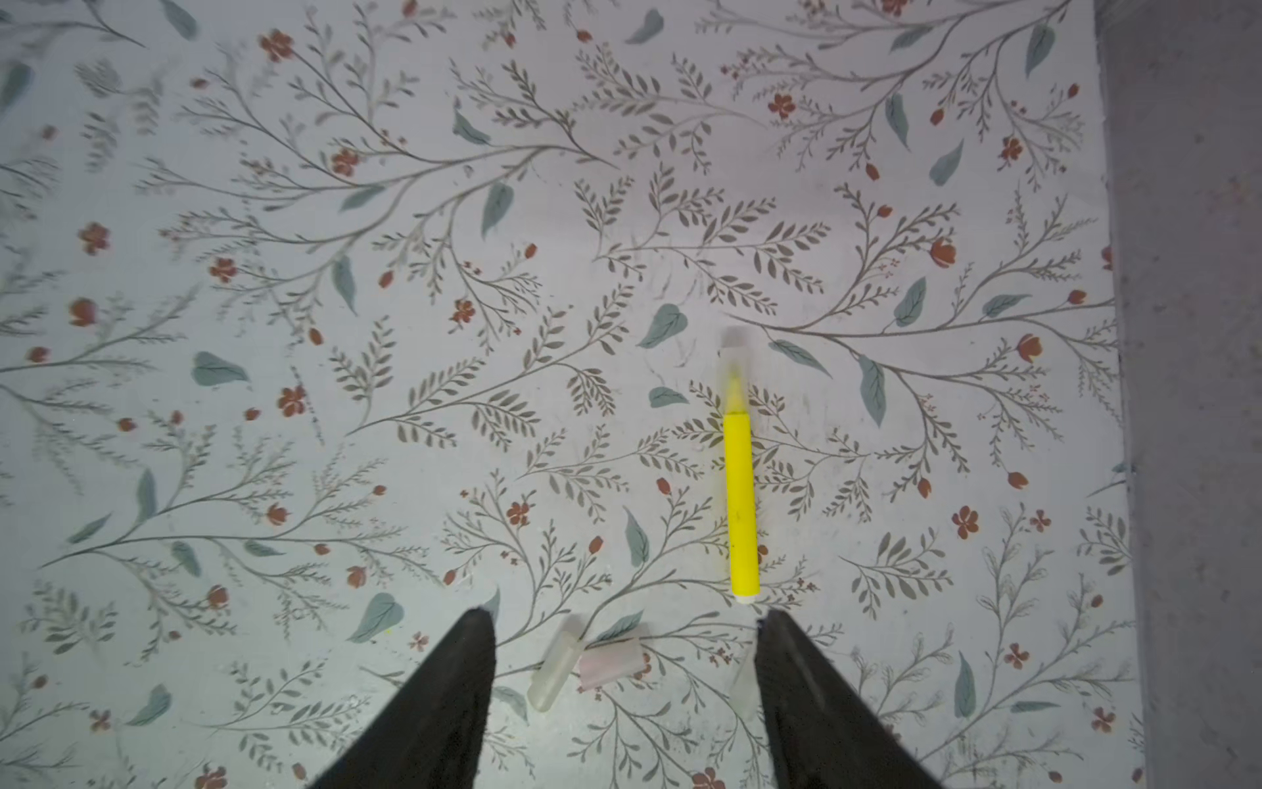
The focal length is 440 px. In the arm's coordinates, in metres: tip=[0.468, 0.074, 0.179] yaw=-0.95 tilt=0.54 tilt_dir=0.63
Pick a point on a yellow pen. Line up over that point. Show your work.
Yellow pen: at (741, 505)
Going straight down, the gripper lands at: (622, 497)
Offset right in the image ≈ 0.066 m
Offset up in the image ≈ -0.003 m
Image right, in the arm's axes = (cos(yaw), sin(yaw)) = (cos(-0.95), sin(-0.95)) = (0.582, -0.813)
Image up, in the arm's axes = (-sin(yaw), cos(yaw)) = (0.813, 0.582)
Move = offset right × image right + offset up × image up = 0.066 × (0.582, -0.813) + (-0.003) × (0.813, 0.582) = (0.036, -0.055) m
New position = tip + move = (0.468, 0.074) + (0.036, -0.055) = (0.504, 0.019) m
Length of the move = √(0.036² + (-0.055)²) = 0.066 m
Lined up before the move (within 0.02 m)? 0.066 ≥ 0.02, so no
